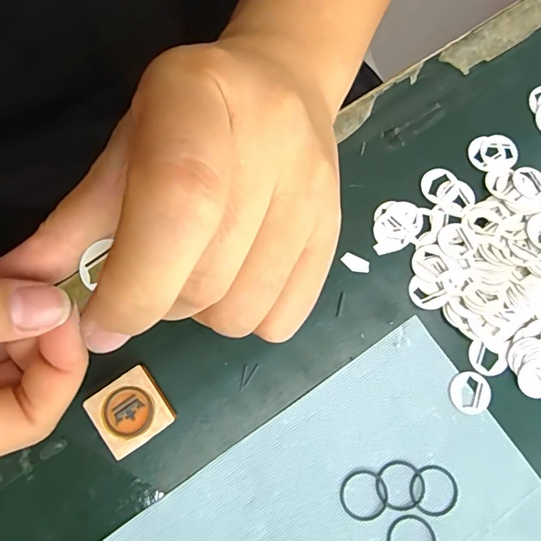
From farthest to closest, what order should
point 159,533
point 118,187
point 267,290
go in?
point 159,533, point 118,187, point 267,290

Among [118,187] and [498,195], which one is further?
[498,195]

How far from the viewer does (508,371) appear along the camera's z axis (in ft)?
0.684

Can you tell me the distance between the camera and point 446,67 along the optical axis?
0.233m

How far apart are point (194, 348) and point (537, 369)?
155 millimetres

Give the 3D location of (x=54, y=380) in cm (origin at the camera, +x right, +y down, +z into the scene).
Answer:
(-7.0, 3.6, 14.9)

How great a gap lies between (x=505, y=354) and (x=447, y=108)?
0.403ft

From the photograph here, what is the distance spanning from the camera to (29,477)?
7.77 inches

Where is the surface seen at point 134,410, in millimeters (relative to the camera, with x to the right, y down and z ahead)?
(-59, 61, 198)

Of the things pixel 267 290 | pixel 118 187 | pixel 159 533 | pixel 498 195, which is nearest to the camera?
pixel 267 290

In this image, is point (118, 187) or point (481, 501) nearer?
point (118, 187)

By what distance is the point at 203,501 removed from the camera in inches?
7.77

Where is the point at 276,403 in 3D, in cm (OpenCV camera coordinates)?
(0.3, 5.9, 20.5)

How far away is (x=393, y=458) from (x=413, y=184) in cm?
12.7

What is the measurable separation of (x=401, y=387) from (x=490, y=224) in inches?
3.43

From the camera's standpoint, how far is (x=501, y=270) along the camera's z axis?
0.211 m

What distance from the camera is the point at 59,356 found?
0.150 m

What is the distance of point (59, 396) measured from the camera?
0.149 meters

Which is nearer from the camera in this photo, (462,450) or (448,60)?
(462,450)

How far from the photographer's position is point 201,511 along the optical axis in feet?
0.646

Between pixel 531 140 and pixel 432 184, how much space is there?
0.056 metres

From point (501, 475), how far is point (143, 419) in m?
0.158

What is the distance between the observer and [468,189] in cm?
22.1
